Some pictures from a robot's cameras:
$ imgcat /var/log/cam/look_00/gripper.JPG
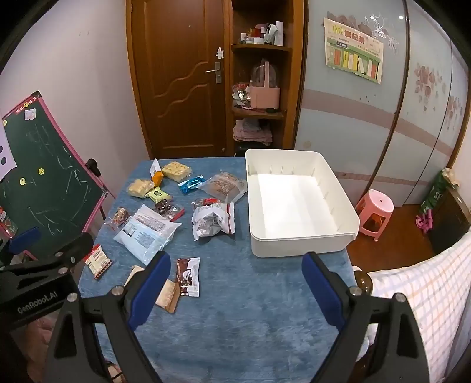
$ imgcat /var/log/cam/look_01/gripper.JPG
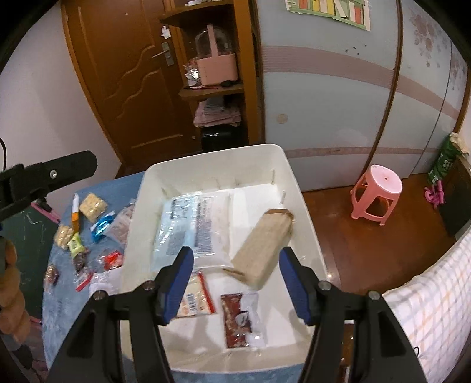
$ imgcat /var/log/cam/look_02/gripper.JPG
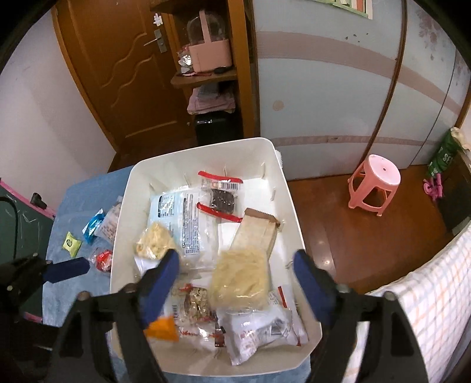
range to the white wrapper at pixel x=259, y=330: 15 cm
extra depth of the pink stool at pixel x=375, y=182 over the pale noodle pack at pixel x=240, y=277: 57 cm
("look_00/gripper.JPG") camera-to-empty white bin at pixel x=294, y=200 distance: 49 cm
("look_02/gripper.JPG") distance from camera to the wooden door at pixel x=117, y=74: 85 cm
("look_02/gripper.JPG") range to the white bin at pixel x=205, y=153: 29 cm
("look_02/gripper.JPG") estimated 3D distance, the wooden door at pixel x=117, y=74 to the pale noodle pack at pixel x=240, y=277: 151 cm
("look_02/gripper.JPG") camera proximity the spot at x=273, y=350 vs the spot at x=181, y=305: the spot at x=273, y=350
